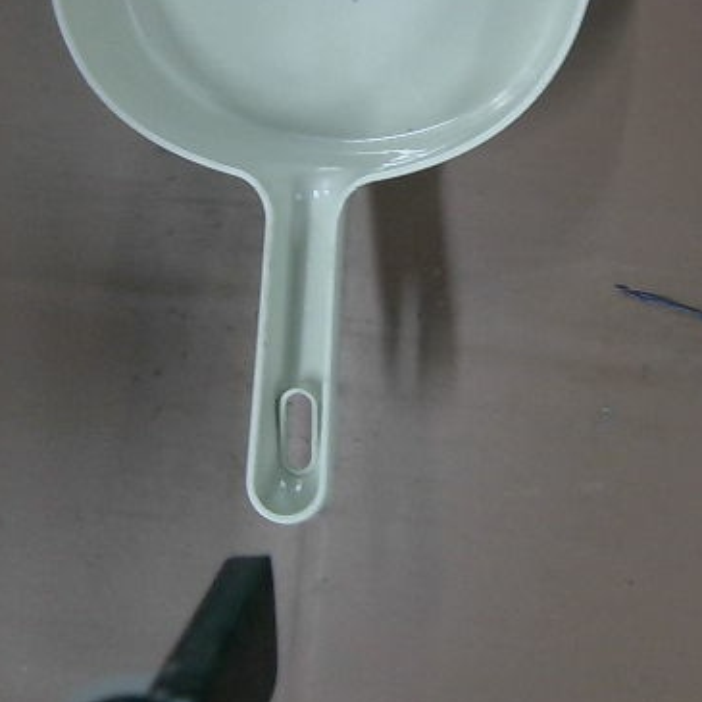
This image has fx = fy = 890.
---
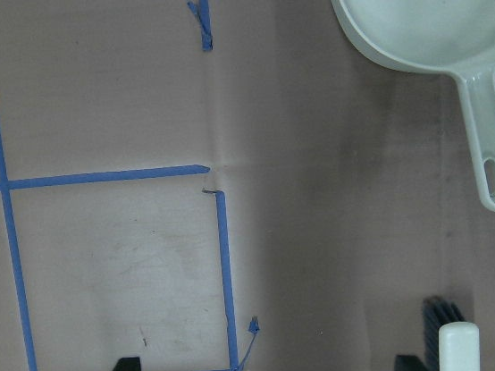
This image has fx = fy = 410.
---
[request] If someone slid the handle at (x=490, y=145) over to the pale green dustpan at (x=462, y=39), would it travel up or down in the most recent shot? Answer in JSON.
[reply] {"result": "up"}
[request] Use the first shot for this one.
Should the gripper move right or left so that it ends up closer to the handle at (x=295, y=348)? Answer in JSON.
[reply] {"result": "left"}
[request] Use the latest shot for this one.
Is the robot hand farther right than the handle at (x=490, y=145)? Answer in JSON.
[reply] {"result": false}
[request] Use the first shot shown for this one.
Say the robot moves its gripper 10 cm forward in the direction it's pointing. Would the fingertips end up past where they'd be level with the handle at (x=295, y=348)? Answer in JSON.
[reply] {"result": false}
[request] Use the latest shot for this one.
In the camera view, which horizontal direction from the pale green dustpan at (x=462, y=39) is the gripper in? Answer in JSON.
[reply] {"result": "left"}
